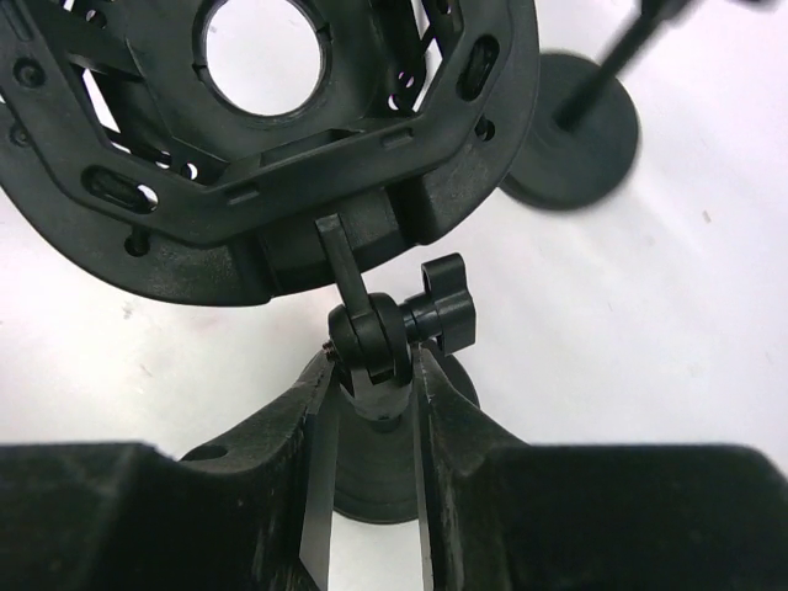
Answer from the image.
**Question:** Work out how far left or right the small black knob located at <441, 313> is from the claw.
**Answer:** 1.7 centimeters right.

